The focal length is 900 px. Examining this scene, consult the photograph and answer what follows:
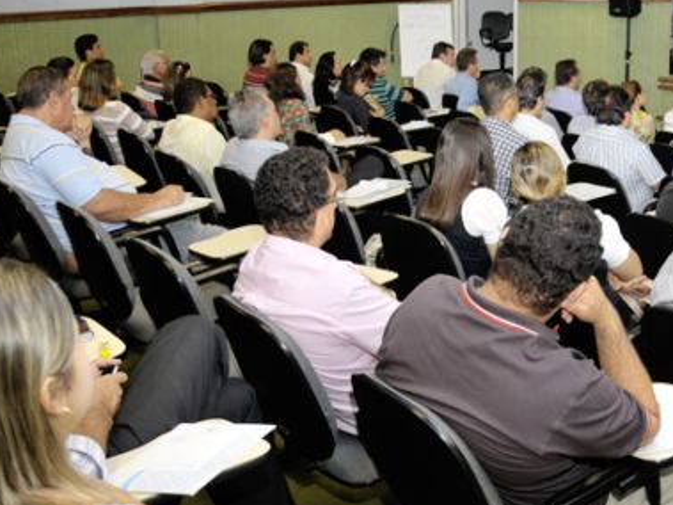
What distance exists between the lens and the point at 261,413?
112 inches

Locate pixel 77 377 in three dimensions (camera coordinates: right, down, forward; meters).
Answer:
(-0.41, 0.20, 1.47)

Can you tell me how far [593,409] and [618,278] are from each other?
1691 mm

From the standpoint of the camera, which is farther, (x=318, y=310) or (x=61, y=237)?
(x=61, y=237)

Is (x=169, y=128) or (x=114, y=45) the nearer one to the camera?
(x=169, y=128)

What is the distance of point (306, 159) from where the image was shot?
2930 mm

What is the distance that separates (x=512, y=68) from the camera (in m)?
12.5

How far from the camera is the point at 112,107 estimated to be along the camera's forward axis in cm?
667

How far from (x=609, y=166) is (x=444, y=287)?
3.20 metres

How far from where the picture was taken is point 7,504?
136 cm

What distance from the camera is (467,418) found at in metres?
2.05

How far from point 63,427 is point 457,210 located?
8.80 feet

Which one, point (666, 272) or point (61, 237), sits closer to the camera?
point (666, 272)

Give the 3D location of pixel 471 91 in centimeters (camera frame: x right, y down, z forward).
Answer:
(131, -156, 860)

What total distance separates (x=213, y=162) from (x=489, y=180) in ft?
6.94

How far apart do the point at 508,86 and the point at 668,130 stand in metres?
2.25

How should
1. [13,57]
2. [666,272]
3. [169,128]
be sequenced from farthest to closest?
[13,57]
[169,128]
[666,272]

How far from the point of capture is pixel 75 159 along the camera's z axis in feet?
14.4

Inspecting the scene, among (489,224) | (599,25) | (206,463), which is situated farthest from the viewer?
(599,25)

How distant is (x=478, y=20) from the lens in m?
12.7

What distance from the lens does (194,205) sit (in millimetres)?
4315

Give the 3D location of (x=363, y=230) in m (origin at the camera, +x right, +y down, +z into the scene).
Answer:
(0.17, -0.14, 5.42)

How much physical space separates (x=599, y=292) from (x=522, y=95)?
13.9 ft
